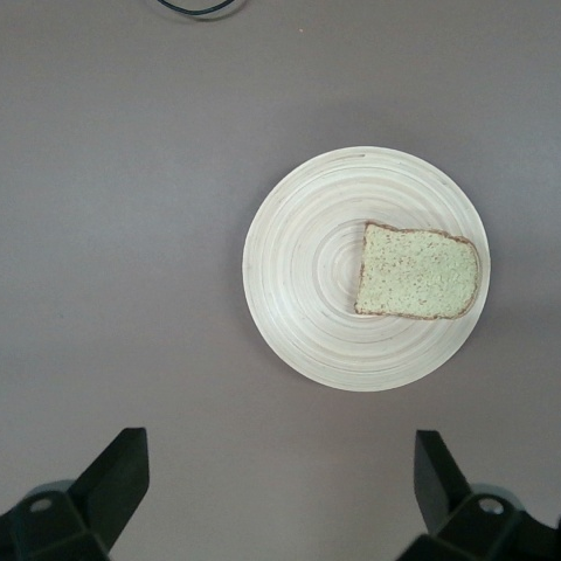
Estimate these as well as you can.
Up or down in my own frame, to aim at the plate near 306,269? up
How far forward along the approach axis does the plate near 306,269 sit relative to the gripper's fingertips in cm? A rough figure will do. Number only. 43
